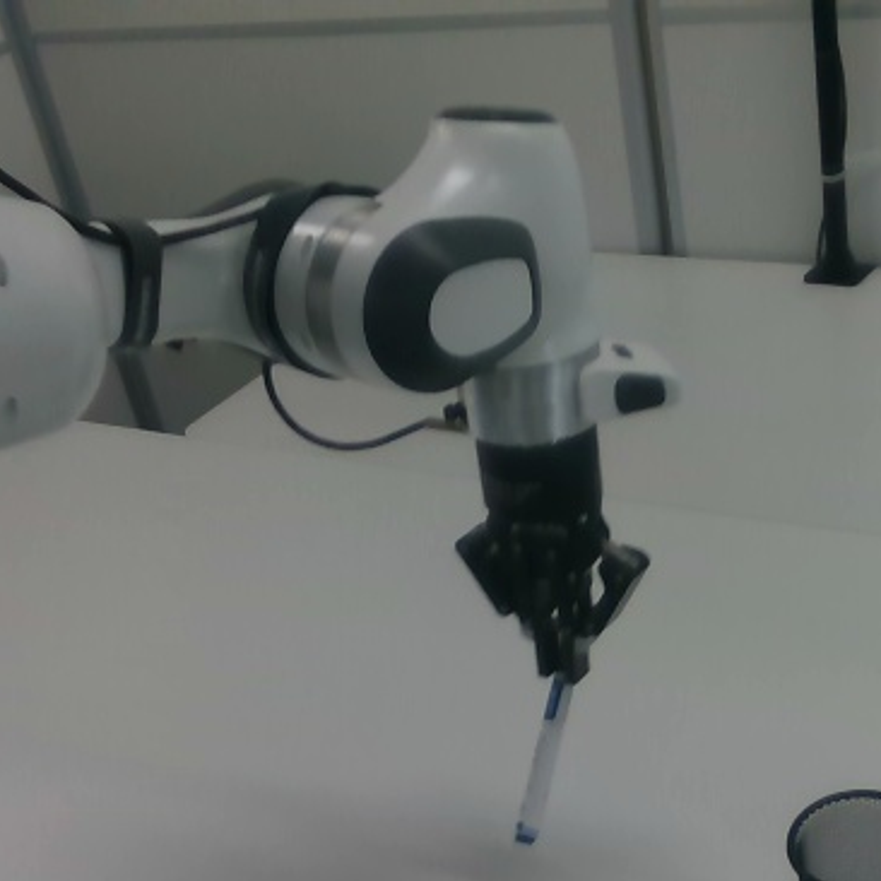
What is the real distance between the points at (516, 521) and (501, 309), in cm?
15.7
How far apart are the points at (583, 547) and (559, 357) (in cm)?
12.7
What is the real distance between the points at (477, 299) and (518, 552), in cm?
20.6
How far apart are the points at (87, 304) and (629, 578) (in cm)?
38.3
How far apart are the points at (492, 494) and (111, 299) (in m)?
0.249
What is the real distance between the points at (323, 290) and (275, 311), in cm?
4.4
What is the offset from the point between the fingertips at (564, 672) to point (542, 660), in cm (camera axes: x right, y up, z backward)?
-1.4, 0.9, 1.0
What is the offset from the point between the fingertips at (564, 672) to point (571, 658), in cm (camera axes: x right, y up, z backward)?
0.6, 1.1, 2.2
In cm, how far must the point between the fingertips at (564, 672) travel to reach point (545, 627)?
3.7
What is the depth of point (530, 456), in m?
0.851
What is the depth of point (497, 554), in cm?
95.2
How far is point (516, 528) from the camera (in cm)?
91.2
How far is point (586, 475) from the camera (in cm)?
87.3
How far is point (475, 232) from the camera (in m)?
0.744
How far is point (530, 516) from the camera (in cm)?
86.9
